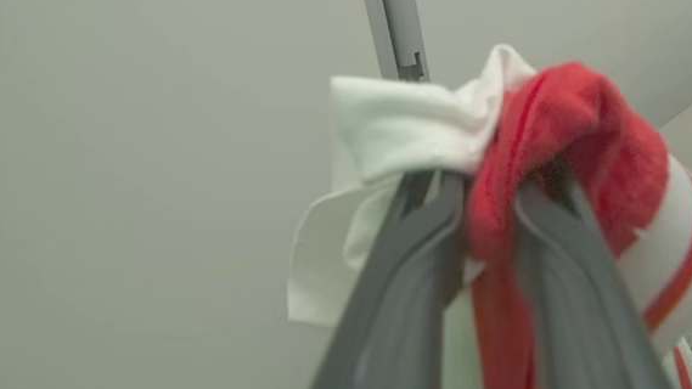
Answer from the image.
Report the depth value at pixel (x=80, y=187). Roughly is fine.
Estimated at 62 centimetres.

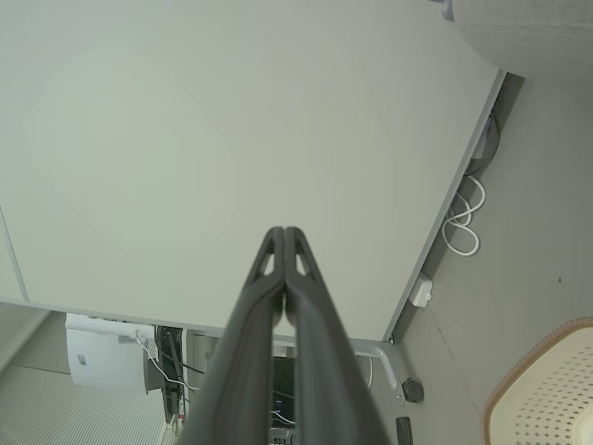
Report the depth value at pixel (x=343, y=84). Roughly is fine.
Estimated at 65 centimetres.

